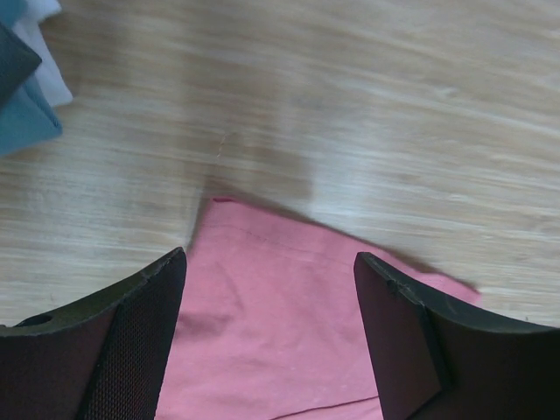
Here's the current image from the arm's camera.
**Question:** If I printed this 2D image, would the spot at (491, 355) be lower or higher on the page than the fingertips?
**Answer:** lower

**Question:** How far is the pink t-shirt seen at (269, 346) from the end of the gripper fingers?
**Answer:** 9.4 cm

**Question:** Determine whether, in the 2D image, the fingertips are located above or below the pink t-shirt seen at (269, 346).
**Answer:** above

